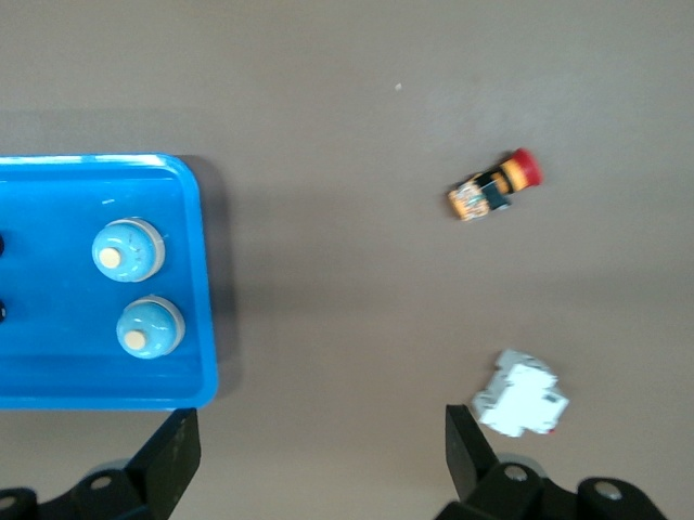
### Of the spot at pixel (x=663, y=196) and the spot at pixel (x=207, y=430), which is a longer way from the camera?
the spot at pixel (x=207, y=430)

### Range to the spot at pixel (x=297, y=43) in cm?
approximately 38.1 centimetres

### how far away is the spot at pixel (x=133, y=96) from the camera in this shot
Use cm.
approximately 39.7 centimetres

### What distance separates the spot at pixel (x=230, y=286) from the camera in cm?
approximately 43.9 centimetres

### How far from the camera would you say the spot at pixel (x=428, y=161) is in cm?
approximately 40.0 centimetres

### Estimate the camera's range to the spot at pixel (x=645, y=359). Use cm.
approximately 43.8 centimetres

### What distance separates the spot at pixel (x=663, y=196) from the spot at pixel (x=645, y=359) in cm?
approximately 17.1 centimetres

